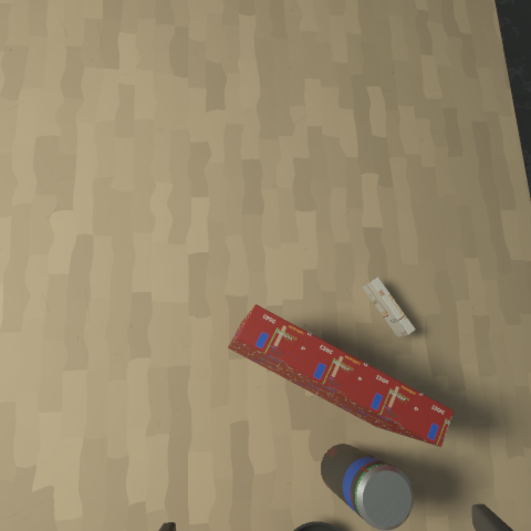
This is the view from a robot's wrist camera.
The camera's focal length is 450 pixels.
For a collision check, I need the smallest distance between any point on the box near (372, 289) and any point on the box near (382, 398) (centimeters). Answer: 7.7
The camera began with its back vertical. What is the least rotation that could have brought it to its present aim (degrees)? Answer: 75
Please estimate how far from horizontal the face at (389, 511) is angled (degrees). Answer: 0
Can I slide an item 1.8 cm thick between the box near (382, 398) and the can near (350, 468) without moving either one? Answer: Yes
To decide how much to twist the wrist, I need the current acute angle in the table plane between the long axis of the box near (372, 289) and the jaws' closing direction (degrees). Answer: 58
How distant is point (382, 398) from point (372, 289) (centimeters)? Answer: 18.5
